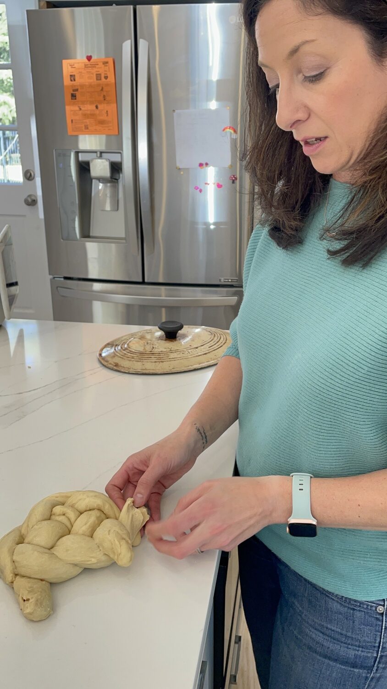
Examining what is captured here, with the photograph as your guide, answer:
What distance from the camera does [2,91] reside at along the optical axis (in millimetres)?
2674

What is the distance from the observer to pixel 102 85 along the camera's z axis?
214cm

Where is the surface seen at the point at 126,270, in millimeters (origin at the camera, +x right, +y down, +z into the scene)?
(-290, -320, 2340)

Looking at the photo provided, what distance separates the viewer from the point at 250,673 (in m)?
1.37

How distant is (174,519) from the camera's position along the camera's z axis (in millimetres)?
613

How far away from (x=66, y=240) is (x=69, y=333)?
108 cm

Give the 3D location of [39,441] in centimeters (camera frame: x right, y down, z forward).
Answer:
(-25, 16, 89)

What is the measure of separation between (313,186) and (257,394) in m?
0.31

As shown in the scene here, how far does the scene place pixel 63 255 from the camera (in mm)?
2418

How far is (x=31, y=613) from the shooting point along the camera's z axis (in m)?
0.53

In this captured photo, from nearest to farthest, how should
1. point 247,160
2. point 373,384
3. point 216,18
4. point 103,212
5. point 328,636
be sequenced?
point 373,384, point 328,636, point 247,160, point 216,18, point 103,212

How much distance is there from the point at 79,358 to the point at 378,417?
30.8 inches

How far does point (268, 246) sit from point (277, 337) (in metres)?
0.17

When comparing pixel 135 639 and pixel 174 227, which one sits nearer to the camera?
pixel 135 639

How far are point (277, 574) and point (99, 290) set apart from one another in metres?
1.75

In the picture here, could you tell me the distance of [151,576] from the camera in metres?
0.60

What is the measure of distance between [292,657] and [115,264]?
1827 millimetres

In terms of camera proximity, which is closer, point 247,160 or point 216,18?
point 247,160

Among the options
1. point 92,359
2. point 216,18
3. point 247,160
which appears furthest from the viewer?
point 216,18

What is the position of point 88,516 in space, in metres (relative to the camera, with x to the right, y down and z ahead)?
(-0.12, 0.20, 0.64)

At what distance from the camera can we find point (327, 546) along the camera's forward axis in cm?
70

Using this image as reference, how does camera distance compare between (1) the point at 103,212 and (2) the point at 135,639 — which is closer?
(2) the point at 135,639

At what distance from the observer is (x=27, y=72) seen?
2568 millimetres
